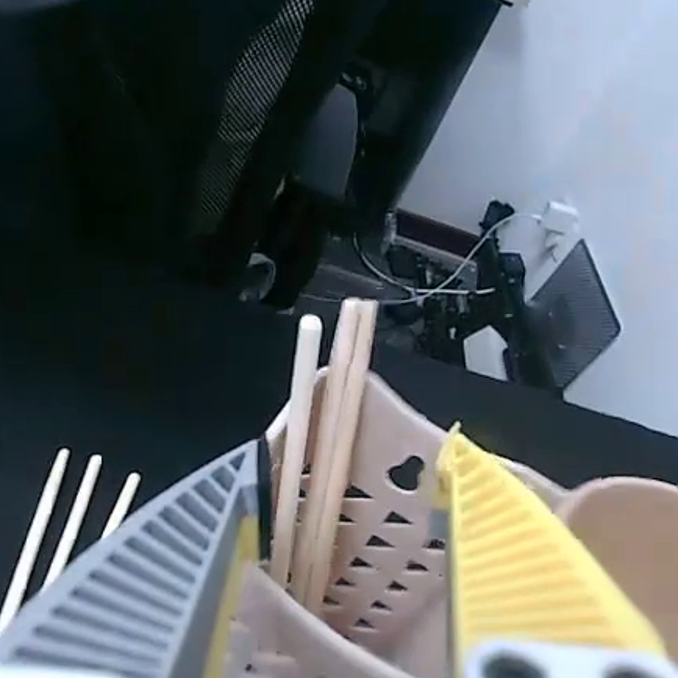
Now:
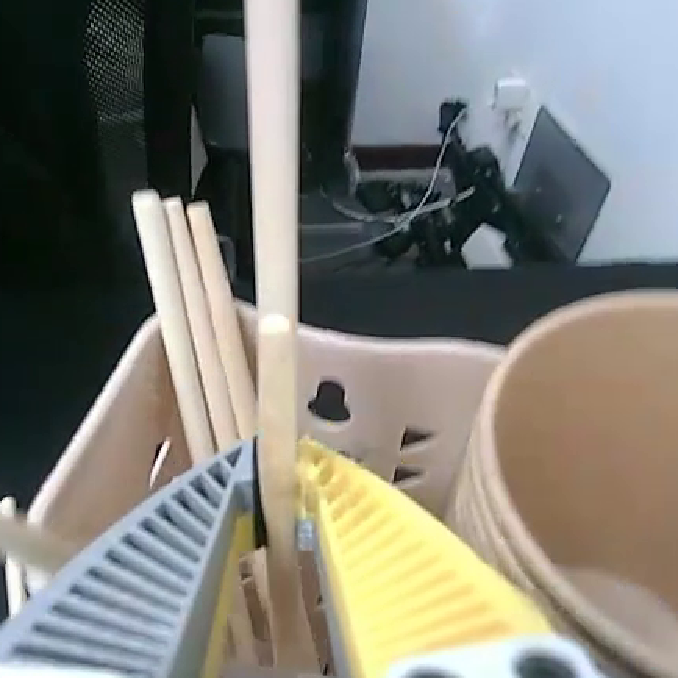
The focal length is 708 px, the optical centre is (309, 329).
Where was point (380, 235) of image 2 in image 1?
[394, 299]
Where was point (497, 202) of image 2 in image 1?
[511, 310]
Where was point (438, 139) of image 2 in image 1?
[477, 232]
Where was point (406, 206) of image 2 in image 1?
[428, 282]
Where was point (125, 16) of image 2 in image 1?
[277, 53]
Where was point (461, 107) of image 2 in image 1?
[510, 211]
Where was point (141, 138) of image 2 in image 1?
[240, 156]
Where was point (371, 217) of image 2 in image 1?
[392, 280]
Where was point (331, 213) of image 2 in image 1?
[358, 263]
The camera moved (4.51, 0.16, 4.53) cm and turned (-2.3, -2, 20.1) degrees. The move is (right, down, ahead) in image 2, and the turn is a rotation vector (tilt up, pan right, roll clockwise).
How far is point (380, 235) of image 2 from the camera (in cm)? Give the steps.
Same point in image 1: (394, 299)
Lens distortion: small
With the camera's turn undone = (394, 299) rotated by (2.3, 2, -20.1) degrees = (398, 239)
Disparity in x = 398 − 380 = 18 px
Pixels from centre = 398 − 309 = 89 px
Depth = (focal length × move right − pixels from centre × move ahead) ÷ disparity = (708 × 4.51 − 89 × 4.53) ÷ 18 = (3193.08 − 403.17) ÷ 18 = 2789.91 ÷ 18 = 155.0 cm
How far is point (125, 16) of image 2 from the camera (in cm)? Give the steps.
Same point in image 1: (277, 53)
Lens distortion: small
With the camera's turn undone = (277, 53) rotated by (2.3, 2, -20.1) degrees = (202, 45)
Disparity in x = 202 − 125 = 77 px
Pixels from centre = 202 − 309 = -107 px
Depth = (focal length × move right − pixels from centre × move ahead) ÷ disparity = (708 × 4.51 − (-107) × 4.53) ÷ 77 = (3193.08 − (-484.71)) ÷ 77 = 3677.79 ÷ 77 = 47.8 cm
